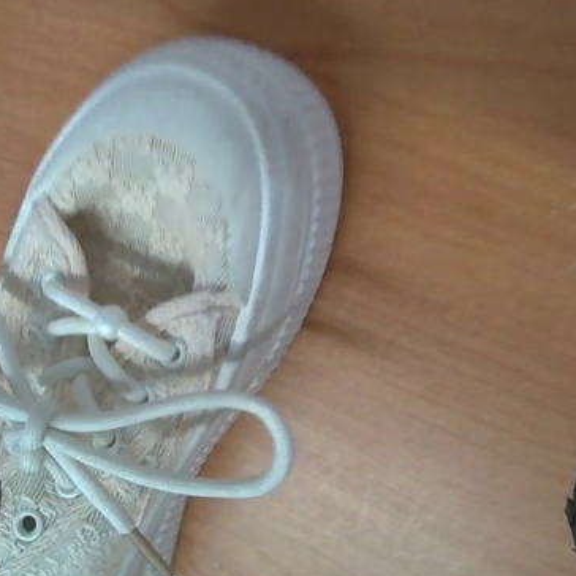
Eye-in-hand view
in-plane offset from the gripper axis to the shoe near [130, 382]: left by 4.3 centimetres, down by 4.1 centimetres
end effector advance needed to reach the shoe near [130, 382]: 6.9 centimetres
